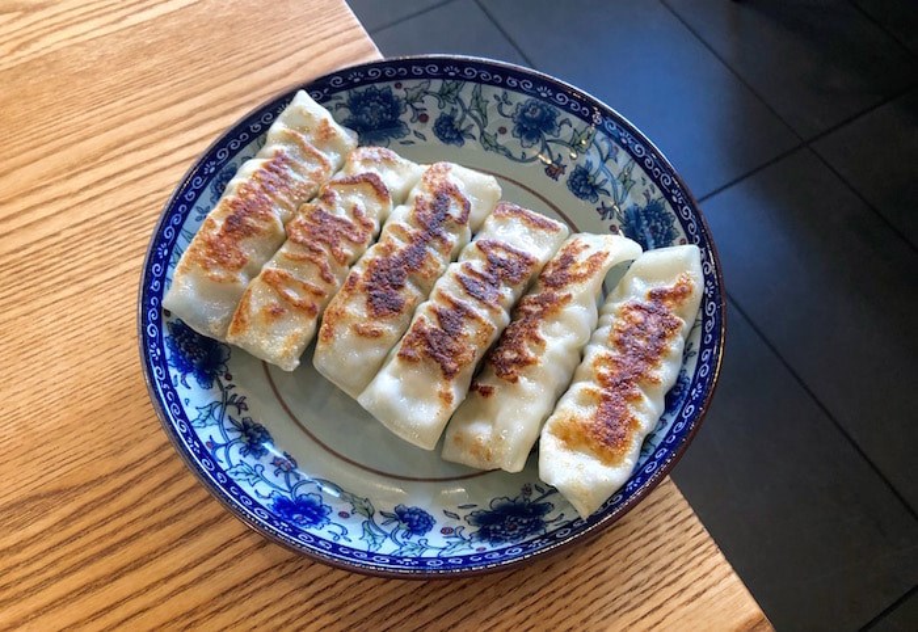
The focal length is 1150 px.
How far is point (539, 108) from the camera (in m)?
0.466
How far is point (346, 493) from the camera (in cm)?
41.4
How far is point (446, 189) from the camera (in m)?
0.449
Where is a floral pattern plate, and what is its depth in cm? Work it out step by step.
Location: (320, 426)
Endpoints: (249, 525), (607, 108)
Size in the image = sqrt((607 - 249)**2 + (525 - 108)**2) = 550 px
True size ~ 20.5 cm
Distance from the camera = focal length * true size / size in the image = 1150 * 20.5 / 550 = 42.9 cm
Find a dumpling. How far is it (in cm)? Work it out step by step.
Location: (623, 379)
Endpoints: (568, 500), (683, 245)
Size in the image = sqrt((683 - 568)**2 + (500 - 245)**2) = 280 px
True size ~ 10.0 cm
Distance from the camera = focal length * true size / size in the image = 1150 * 10.0 / 280 = 41.1 cm
